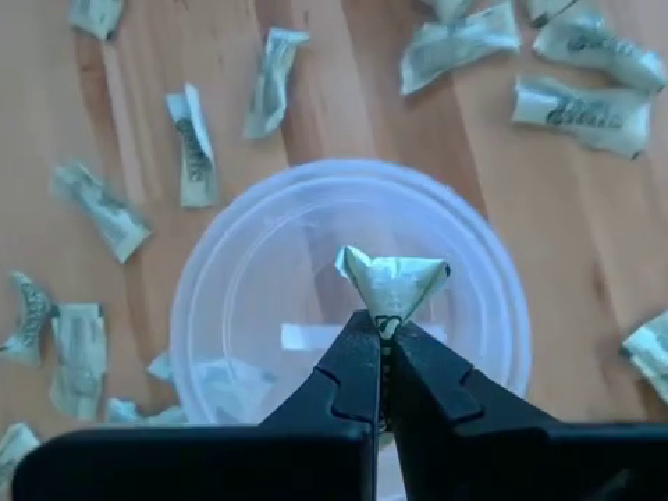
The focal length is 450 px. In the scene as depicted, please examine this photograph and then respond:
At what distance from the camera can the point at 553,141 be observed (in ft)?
0.688

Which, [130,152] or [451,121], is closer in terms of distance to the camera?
[451,121]

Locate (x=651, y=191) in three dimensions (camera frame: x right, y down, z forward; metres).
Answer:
(0.145, -0.027, 0.202)

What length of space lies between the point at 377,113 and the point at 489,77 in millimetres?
56

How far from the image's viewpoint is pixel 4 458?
23.5 cm

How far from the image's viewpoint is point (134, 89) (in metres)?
0.244

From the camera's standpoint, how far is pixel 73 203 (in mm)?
245

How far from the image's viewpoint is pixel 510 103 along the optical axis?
0.214m

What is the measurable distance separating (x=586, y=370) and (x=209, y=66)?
239 mm

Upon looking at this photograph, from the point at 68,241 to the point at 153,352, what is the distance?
7.7 cm

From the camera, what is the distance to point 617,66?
20.3cm

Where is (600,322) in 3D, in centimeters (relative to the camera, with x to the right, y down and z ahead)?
(12.1, 3.3, 20.1)

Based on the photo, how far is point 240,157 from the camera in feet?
0.763

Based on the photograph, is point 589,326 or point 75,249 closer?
point 589,326

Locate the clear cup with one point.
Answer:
(217, 280)

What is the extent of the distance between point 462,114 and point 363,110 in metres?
0.048

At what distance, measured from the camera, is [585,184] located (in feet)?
0.676
